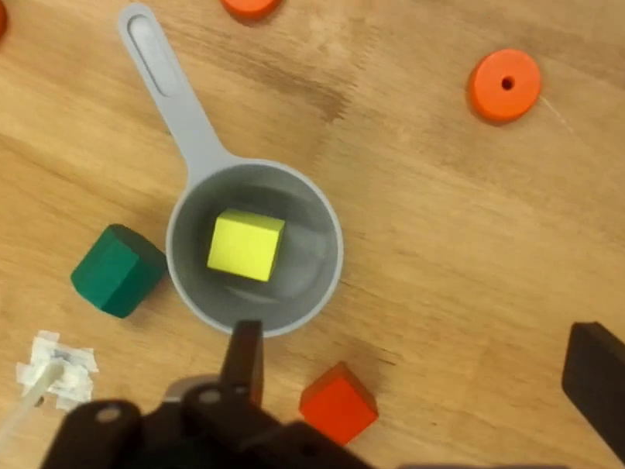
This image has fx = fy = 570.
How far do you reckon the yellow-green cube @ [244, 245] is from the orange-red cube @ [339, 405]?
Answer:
4 in.
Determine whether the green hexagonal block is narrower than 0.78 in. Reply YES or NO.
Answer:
NO.
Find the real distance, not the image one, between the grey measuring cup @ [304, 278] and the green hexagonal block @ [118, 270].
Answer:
4 in.
